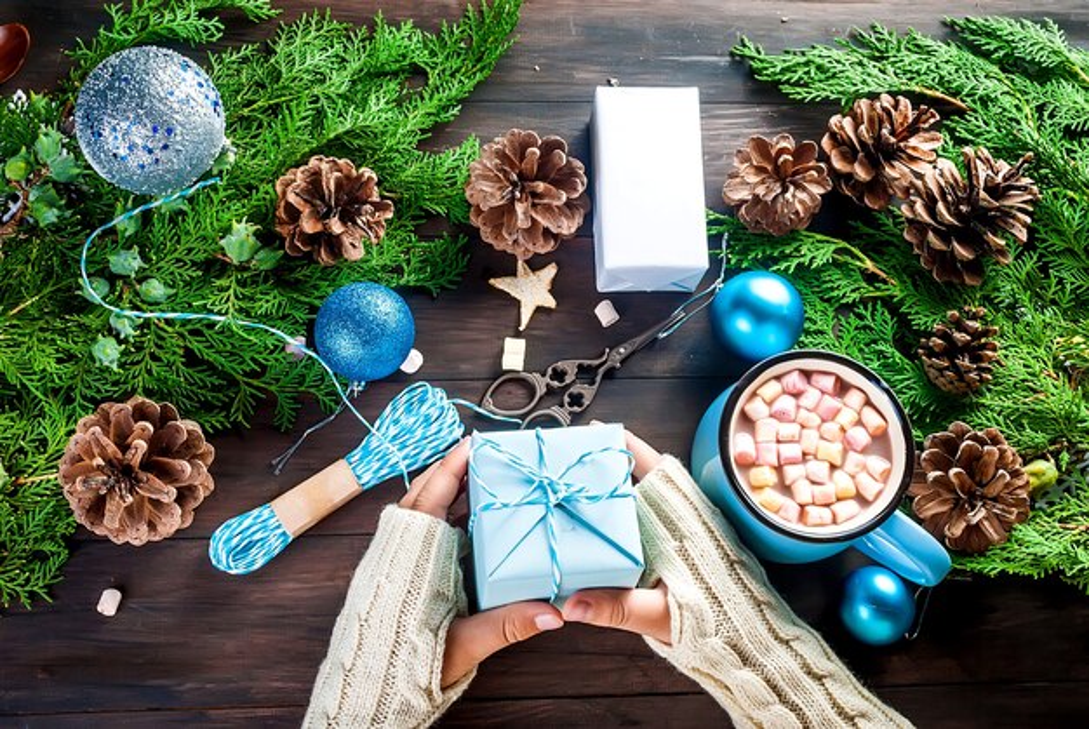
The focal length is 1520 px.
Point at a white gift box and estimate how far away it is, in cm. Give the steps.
Location: (648, 188)
Edge pixels: (644, 87), (651, 289)
Size in the image = sqrt((651 - 644)^2 + (289 - 87)^2) = 202 px
Real size ≈ 8.9 cm
Distance = focal length * real size / size in the image = 1520 * 8.9 / 202 = 67.0 cm
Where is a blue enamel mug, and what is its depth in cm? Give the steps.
Location: (821, 540)
Edge pixels: (710, 406), (948, 569)
Size in the image = sqrt((948 - 710)^2 + (569 - 406)^2) = 288 px
Real size ≈ 12.0 cm
Distance = focal length * real size / size in the image = 1520 * 12.0 / 288 = 63.3 cm
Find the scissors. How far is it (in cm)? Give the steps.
Location: (585, 371)
Edge pixels: (496, 414), (721, 286)
Size in the image = sqrt((721 - 496)^2 + (414 - 286)^2) = 259 px
Real size ≈ 11.7 cm
Distance = focal length * real size / size in the image = 1520 * 11.7 / 259 = 68.7 cm
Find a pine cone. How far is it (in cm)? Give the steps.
Location: (136, 470)
Edge pixels: (63, 484), (214, 454)
Size in the image = sqrt((214 - 63)^2 + (484 - 454)^2) = 154 px
Real size ≈ 6.4 cm
Distance = focal length * real size / size in the image = 1520 * 6.4 / 154 = 63.2 cm
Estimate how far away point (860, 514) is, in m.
0.625
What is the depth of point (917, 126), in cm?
68.5
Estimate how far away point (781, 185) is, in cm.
67.8
